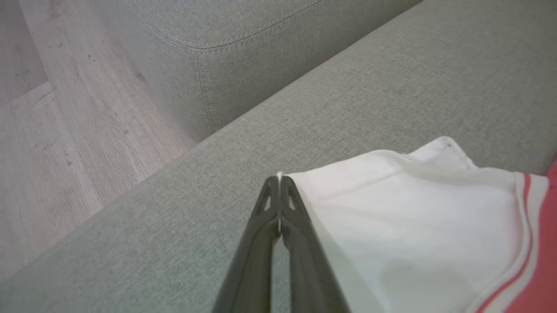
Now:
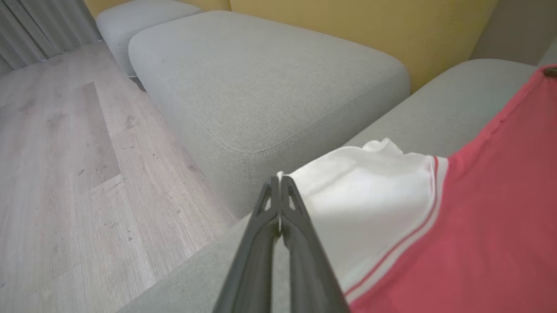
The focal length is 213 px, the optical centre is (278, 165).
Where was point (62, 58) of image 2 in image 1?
out of view
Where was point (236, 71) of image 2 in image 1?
out of view
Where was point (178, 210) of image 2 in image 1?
[126, 130]
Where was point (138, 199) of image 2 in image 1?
[74, 114]
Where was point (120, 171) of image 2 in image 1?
[47, 78]
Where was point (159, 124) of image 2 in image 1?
[95, 12]
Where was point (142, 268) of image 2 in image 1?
[88, 197]
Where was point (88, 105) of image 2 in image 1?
out of view
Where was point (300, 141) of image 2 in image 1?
[283, 35]
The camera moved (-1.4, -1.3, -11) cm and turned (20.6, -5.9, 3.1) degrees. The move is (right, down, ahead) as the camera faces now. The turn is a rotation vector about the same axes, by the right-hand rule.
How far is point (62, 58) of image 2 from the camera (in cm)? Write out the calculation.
Same point in image 1: out of view, so can't triangulate
Estimated depth ~ 202.5 cm
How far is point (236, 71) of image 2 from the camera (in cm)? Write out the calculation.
Same point in image 1: out of view, so can't triangulate
Estimated depth ~ 53.0 cm
